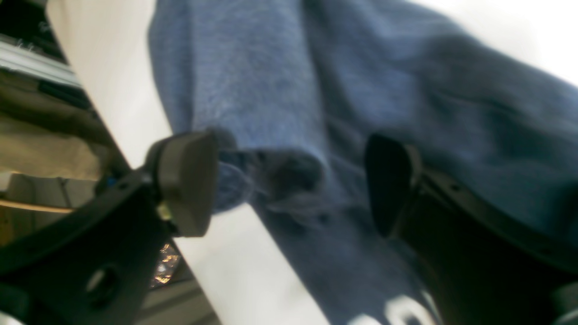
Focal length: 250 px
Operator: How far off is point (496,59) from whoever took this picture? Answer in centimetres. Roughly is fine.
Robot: It's about 12 cm away.
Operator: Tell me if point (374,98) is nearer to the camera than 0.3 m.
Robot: Yes
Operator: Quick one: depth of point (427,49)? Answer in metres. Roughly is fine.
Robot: 0.12 m or so.
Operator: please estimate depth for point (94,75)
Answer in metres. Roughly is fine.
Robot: Depth: 0.33 m.
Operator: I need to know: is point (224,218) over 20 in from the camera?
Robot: No
